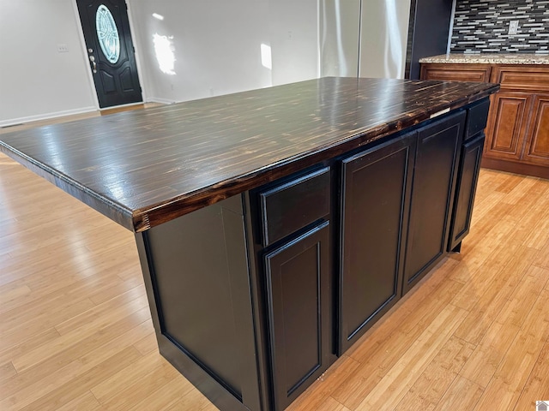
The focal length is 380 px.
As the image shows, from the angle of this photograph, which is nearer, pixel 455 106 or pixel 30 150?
pixel 30 150

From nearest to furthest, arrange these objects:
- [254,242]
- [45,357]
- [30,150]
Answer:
[254,242] < [30,150] < [45,357]

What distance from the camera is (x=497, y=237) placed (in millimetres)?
2297

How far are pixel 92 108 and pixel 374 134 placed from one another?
6.97m

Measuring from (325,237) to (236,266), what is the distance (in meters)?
0.29

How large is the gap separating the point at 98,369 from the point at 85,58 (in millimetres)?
6543

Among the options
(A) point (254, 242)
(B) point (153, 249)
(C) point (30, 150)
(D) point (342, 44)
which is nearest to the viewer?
(A) point (254, 242)

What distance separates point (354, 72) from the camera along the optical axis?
143 inches

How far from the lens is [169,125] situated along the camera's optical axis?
133cm

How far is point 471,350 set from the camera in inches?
58.9

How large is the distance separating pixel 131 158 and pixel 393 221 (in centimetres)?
93

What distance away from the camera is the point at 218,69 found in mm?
5988

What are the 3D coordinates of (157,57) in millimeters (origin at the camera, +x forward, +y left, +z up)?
(7137, 2171, 2743)

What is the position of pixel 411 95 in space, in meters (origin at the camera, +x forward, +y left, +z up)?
(1.60, -0.57, 0.46)

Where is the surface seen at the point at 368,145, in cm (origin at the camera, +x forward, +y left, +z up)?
(118, -29, 18)

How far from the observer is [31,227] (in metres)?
2.78

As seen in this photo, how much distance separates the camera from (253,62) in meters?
5.36

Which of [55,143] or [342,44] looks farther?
[342,44]

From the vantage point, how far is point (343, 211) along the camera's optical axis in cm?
115

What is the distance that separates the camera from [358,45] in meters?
3.51

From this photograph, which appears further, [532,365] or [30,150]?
[532,365]

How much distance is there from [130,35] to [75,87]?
1.46 meters

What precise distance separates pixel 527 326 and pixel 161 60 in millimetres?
7032
